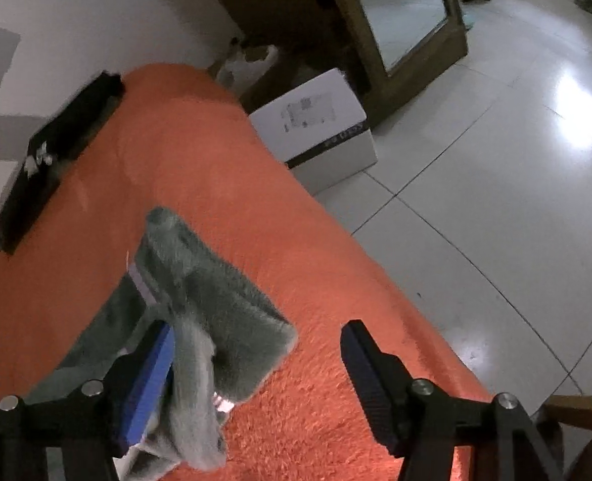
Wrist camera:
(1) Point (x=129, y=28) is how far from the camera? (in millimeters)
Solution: 702 millimeters
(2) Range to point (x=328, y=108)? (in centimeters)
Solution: 68 centimeters
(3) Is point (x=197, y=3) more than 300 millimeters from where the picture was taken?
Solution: Yes
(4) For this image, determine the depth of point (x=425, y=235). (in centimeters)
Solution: 66 centimeters
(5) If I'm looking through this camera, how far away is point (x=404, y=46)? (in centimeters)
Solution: 71 centimeters
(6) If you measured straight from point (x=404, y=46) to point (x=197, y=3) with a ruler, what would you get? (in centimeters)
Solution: 66 centimeters
